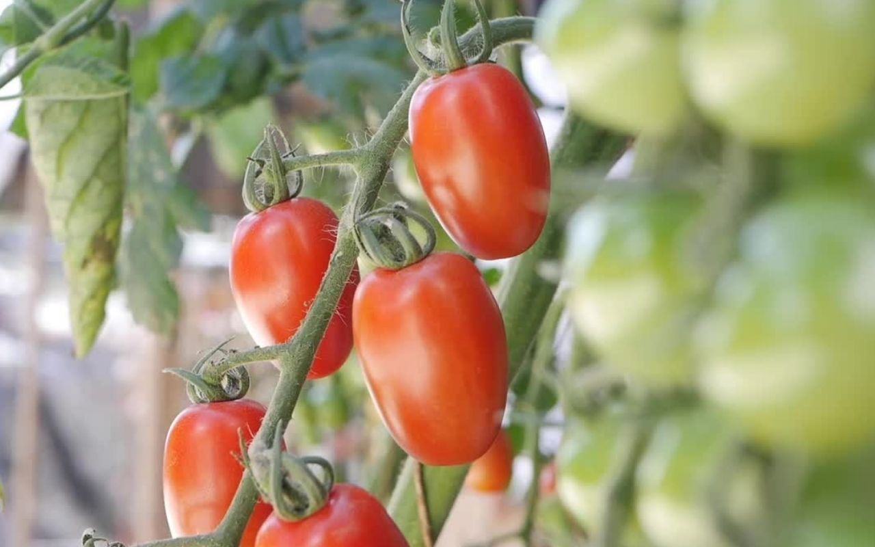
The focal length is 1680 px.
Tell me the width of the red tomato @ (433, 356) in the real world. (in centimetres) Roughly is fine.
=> 3 centimetres wide.
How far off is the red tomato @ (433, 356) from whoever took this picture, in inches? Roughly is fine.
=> Roughly 14 inches.
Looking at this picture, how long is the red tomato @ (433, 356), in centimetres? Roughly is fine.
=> around 4 centimetres
